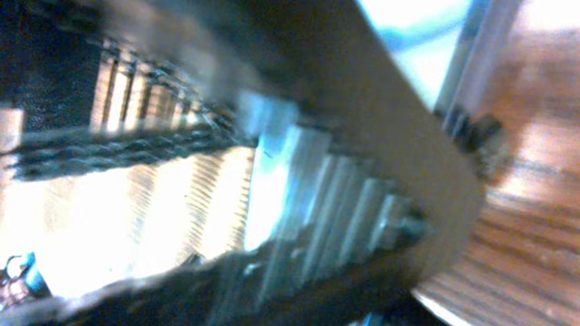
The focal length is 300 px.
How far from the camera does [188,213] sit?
0.176 meters

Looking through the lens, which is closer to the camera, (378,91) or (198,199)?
(378,91)

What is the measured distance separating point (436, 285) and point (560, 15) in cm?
7.6

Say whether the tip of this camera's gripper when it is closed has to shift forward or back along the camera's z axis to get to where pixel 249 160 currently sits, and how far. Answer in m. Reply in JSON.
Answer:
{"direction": "forward", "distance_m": 0.036}

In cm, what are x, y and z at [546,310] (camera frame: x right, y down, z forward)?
(6.5, 3.7, 7.3)

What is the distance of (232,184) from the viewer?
14.3cm

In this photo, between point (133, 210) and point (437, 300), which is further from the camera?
point (133, 210)

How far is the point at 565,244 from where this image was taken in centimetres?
6.9

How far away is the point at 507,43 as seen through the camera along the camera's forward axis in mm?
69

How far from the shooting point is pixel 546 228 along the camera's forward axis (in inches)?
2.77

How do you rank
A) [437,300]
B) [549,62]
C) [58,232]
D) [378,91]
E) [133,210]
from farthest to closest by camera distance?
[58,232] → [133,210] → [437,300] → [549,62] → [378,91]

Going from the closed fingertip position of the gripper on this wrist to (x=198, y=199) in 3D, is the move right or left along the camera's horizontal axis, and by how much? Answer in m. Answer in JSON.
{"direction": "left", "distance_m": 0.050}

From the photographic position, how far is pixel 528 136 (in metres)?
0.070

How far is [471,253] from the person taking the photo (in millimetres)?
82

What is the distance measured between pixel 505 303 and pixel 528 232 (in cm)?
2.2

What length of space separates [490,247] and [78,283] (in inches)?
19.44

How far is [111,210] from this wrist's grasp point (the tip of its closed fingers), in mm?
229

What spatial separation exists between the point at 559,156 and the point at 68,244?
50.7cm

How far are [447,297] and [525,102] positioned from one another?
5.9cm

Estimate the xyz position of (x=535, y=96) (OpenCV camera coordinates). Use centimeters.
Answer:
(5.8, -1.5, 6.8)

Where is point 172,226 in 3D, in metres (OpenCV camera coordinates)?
(-0.075, 0.042, 0.191)

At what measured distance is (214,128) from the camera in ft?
0.354

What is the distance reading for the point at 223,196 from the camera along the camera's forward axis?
0.491 feet

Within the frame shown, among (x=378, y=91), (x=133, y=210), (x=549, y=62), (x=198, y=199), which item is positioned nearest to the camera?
(x=378, y=91)

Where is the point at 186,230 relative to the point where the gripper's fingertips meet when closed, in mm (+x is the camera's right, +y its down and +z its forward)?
(-62, 7, 86)

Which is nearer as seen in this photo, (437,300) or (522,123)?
(522,123)
